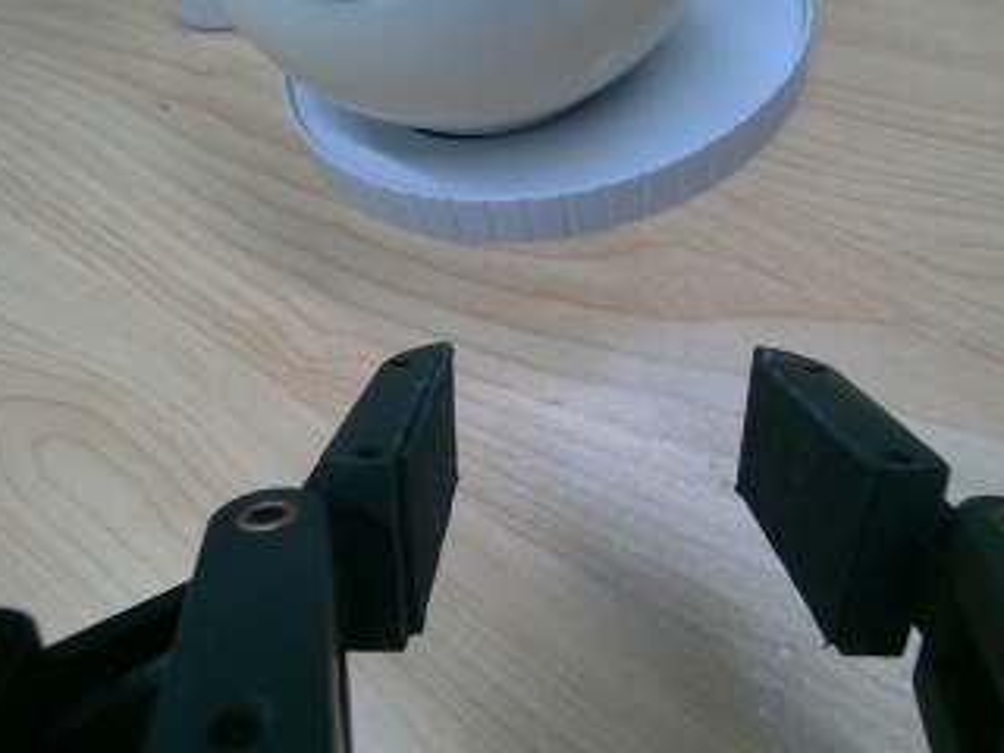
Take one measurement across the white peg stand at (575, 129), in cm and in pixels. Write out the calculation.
Actual size ~ 13.5 cm
Endpoints: (329, 177), (797, 86)
Size in the image = sqrt((797 - 329)**2 + (177 - 86)**2) = 477 px
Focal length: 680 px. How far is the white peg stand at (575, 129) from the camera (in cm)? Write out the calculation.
Distance = focal length * actual size / size in the image = 680 * 13.5 / 477 = 19.2 cm
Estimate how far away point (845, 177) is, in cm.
18.2
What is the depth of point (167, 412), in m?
0.17
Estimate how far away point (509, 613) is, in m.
0.14
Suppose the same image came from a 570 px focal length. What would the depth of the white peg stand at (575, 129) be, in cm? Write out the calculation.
Distance = focal length * actual size / size in the image = 570 * 13.5 / 477 = 16.1 cm
